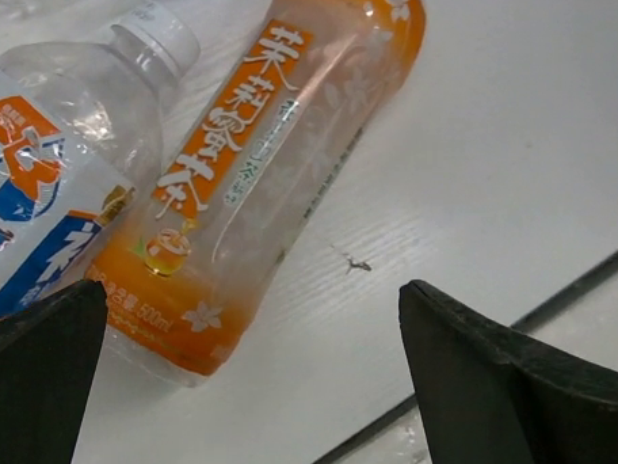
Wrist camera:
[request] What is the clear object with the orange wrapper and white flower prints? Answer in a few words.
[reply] An empty plastic drink bottle.
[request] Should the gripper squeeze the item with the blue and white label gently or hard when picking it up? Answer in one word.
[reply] Gently
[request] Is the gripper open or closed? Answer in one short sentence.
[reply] The gripper is open.
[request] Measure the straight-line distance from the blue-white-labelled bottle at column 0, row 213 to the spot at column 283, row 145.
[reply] 96 millimeters
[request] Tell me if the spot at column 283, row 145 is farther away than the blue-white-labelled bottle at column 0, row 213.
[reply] yep
